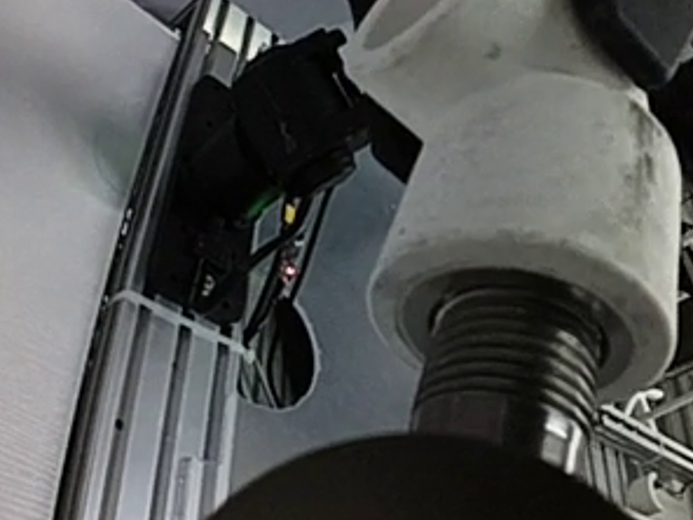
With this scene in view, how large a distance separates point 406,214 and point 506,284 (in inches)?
0.61

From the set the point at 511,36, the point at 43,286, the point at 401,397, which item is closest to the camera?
the point at 511,36

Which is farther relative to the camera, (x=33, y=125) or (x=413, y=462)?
(x=33, y=125)

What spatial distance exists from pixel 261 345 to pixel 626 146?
0.466m

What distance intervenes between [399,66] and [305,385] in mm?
472

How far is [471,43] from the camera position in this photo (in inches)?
3.59

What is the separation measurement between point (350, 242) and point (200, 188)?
17.1cm

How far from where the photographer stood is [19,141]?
1.557 feet

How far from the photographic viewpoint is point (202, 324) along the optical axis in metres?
0.509

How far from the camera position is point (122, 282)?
48.7cm

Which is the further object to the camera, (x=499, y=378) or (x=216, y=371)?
(x=216, y=371)

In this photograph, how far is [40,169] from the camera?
47.9cm

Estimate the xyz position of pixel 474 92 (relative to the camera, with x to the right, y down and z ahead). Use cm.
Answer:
(1.5, -2.0, 9.4)

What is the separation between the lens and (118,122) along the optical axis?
0.543 metres

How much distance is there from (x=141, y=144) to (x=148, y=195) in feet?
0.162

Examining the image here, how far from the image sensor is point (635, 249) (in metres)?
0.082

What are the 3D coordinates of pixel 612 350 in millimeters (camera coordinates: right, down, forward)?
(30, 11, 87)

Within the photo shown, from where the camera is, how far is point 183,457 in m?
0.453

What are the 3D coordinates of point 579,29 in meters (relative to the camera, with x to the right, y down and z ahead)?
(0.029, -0.029, 0.094)

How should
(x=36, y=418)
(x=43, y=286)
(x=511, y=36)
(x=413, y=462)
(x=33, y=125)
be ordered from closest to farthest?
(x=413, y=462) < (x=511, y=36) < (x=36, y=418) < (x=43, y=286) < (x=33, y=125)

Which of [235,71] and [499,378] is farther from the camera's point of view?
[235,71]

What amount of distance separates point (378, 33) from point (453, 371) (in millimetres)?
52

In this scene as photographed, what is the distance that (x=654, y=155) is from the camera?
0.091 metres
